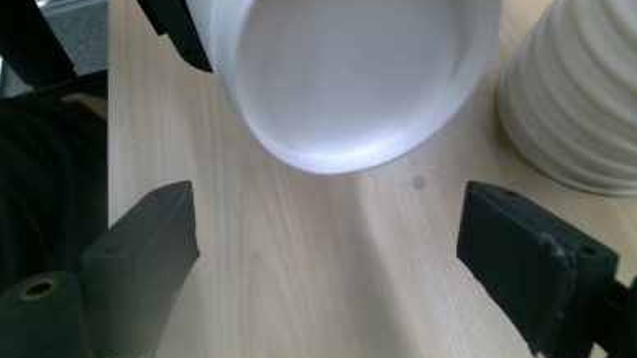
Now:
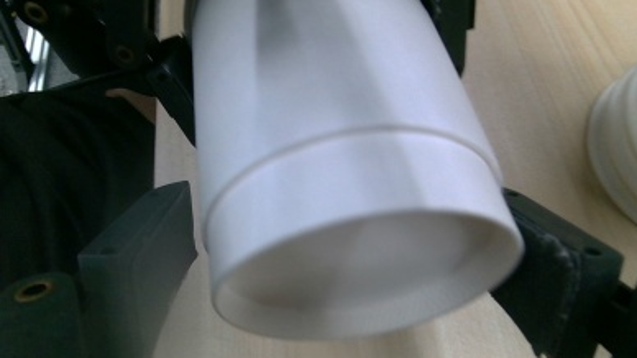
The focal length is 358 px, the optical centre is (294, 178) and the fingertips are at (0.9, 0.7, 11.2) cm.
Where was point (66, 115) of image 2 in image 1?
[18, 117]
